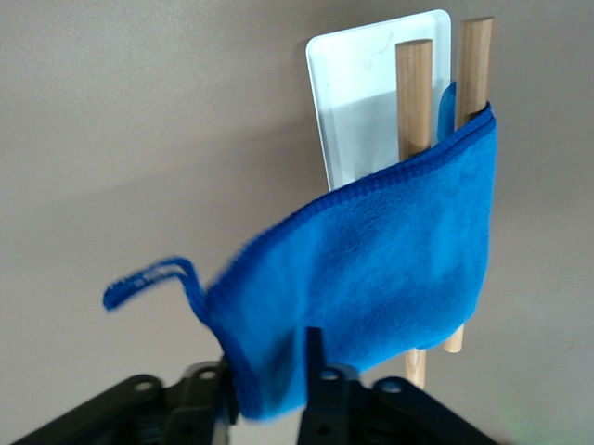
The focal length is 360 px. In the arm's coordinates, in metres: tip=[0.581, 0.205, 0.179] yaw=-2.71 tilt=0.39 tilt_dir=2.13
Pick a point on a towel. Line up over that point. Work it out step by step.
Towel: at (378, 264)
Where the gripper would land: (277, 362)
Gap right in the picture: about 0.051 m
Gap up in the picture: about 0.033 m
Picture right, in the arm's axes = (cos(yaw), sin(yaw)) = (cos(-2.71), sin(-2.71)) = (-0.908, -0.418)
Picture up, in the arm's axes = (-sin(yaw), cos(yaw)) = (0.418, -0.908)
Move = gap right * picture right + gap up * picture up = 0.051 * (-0.908, -0.418) + 0.033 * (0.418, -0.908) = (-0.033, -0.051) m
Goal = tip + move = (0.581, 0.205) + (-0.033, -0.051) = (0.548, 0.154) m
Distance to move = sqrt((-0.033)^2 + (-0.051)^2) = 0.061 m
Lined up before moving (within 0.02 m)? 0.061 >= 0.02, so no
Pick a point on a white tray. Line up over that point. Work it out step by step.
White tray: at (351, 62)
Where the gripper would land: (277, 362)
Gap right in the picture: about 0.062 m
Gap up in the picture: about 0.117 m
Picture right, in the arm's axes = (cos(yaw), sin(yaw)) = (cos(-2.71), sin(-2.71)) = (-0.908, -0.418)
Picture up, in the arm's axes = (-sin(yaw), cos(yaw)) = (0.418, -0.908)
Move = gap right * picture right + gap up * picture up = 0.062 * (-0.908, -0.418) + 0.117 * (0.418, -0.908) = (-0.007, -0.132) m
Goal = tip + move = (0.581, 0.205) + (-0.007, -0.132) = (0.574, 0.073) m
Distance to move = sqrt((-0.007)^2 + (-0.132)^2) = 0.132 m
Lined up before moving (within 0.02 m)? 0.132 >= 0.02, so no
